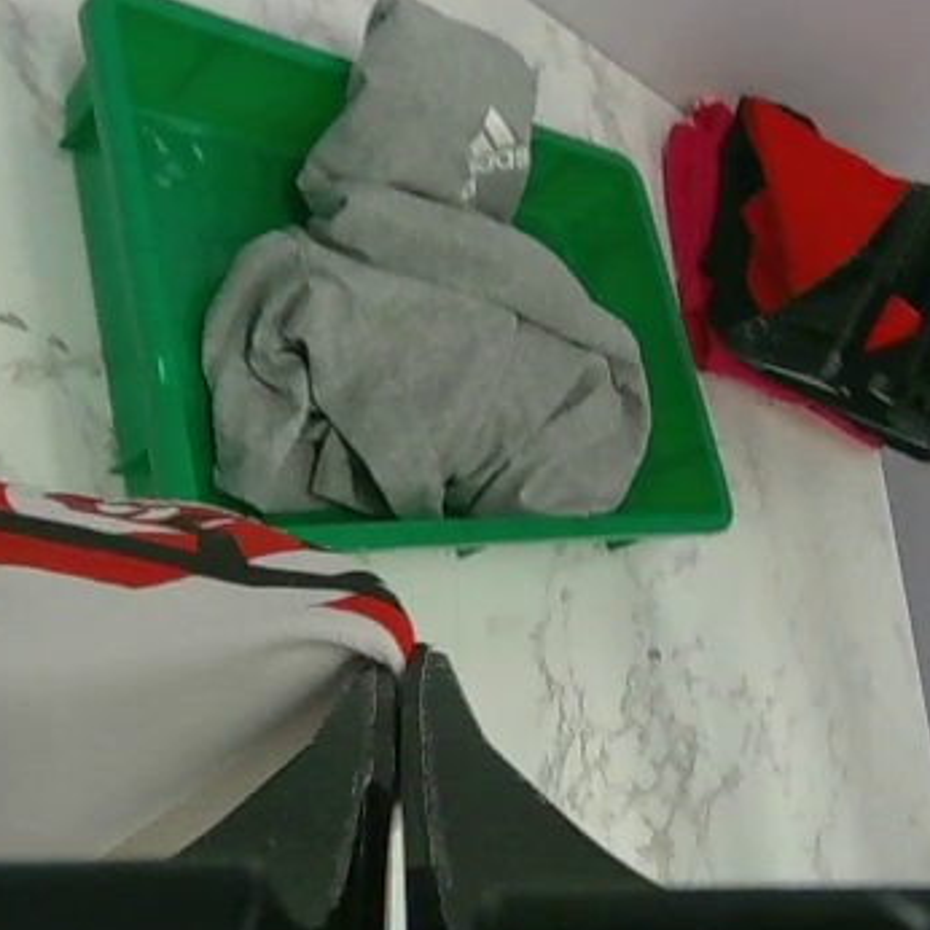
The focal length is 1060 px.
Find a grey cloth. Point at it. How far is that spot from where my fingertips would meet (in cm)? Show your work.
Where the fingertips would meet: at (397, 671), depth ≈ 14.9 cm
Grey cloth: at (409, 361), depth ≈ 47.9 cm
Ahead = object depth - fingertip depth = 47.9 - 14.9 = 33.0 cm
Right of the fingertips ≈ 0.2 cm
Down from the fingertips ≈ -10.0 cm
Distance = √(ahead² + right² + down²) = √(33.0² + 0.2² + (-10.0)²) = 34.5 cm
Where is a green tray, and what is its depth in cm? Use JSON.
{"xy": [194, 111], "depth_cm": 50.1}
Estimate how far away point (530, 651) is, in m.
0.567
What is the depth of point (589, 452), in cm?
52.4
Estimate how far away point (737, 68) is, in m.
0.824
